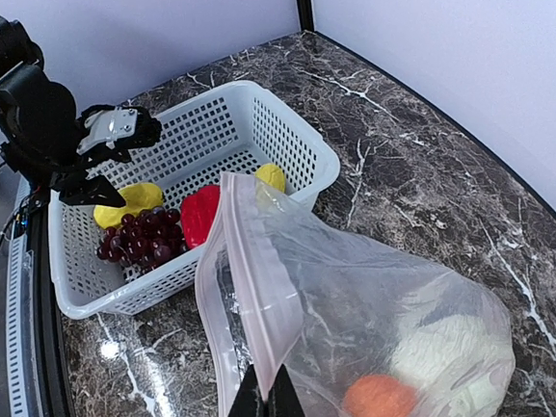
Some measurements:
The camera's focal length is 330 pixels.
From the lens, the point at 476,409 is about 219 millimetres away.
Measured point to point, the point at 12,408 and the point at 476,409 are 571 millimetres apart.
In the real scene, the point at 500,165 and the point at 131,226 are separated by 554 millimetres, point to point.
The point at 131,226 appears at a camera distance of 397 millimetres.
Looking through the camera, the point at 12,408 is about 301 millimetres away.
